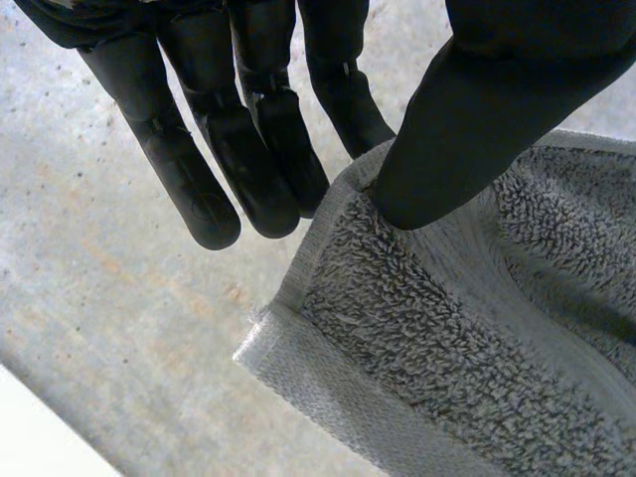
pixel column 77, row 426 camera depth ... 60.8 cm
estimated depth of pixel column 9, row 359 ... 61.3 cm
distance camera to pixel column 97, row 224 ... 65.1 cm
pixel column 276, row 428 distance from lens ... 63.0 cm
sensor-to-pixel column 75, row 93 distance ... 67.8 cm
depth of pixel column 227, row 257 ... 66.1 cm
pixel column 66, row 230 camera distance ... 64.6 cm
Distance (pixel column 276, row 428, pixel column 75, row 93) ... 67.0 cm
